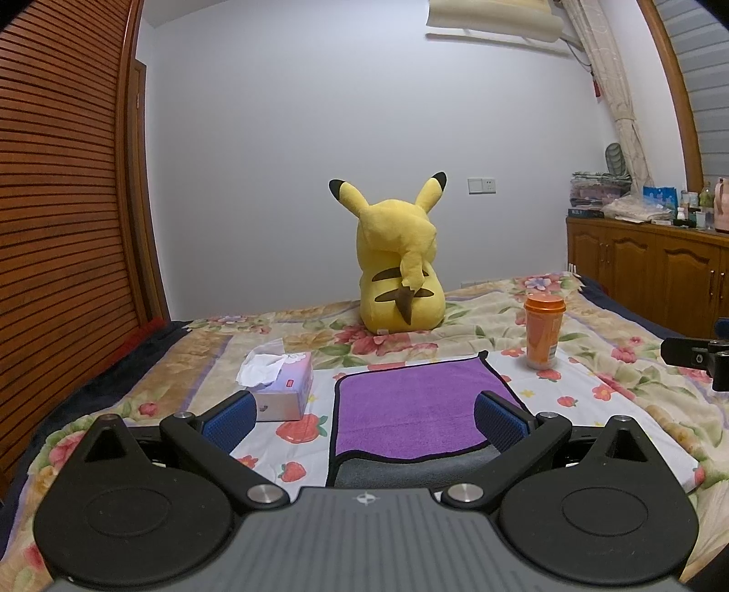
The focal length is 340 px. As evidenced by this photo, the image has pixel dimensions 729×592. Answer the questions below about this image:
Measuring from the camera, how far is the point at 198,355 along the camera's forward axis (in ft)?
2.64

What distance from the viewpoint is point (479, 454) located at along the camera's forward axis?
1.236ft

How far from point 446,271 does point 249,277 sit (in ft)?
3.78

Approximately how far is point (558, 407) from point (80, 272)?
1047 mm

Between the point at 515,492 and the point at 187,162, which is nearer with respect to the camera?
the point at 515,492

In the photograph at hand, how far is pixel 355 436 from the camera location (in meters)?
0.46

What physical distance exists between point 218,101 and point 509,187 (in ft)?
5.97

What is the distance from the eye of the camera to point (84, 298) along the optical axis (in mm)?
613

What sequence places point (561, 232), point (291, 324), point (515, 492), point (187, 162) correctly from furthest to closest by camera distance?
point (561, 232) > point (187, 162) > point (291, 324) > point (515, 492)

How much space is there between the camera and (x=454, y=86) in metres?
1.63

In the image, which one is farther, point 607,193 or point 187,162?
point 187,162

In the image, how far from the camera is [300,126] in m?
1.66

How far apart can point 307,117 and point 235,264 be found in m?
0.95

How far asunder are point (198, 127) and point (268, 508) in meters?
2.17

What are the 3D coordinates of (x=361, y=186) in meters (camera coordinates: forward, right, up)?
(1.787, -0.043, 0.709)

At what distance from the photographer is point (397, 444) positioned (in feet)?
1.43

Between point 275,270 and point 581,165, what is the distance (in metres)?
2.07

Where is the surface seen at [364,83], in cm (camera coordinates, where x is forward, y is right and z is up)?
(160.6, -2.6, 132.3)

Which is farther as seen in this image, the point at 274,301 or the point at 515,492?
the point at 274,301

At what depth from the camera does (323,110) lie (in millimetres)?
1643

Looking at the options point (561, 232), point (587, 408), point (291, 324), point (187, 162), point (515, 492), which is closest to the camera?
point (515, 492)

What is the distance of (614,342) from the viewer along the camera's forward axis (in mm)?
681

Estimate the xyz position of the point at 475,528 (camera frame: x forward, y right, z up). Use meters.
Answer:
(0.049, 0.019, -0.038)
